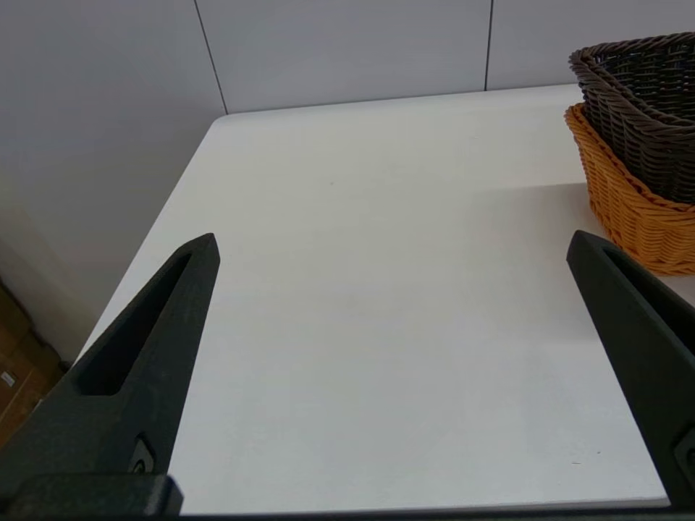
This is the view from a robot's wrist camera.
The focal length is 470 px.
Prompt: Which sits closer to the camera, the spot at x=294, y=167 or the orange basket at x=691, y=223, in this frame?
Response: the orange basket at x=691, y=223

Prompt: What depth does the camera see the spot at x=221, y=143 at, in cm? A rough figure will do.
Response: 64 cm

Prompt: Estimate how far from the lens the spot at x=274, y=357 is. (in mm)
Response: 357 mm

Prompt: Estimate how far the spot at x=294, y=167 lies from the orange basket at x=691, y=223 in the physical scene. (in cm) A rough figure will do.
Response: 41 cm

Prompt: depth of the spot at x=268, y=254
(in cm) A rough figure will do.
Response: 45 cm

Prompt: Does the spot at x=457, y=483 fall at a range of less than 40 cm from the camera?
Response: yes

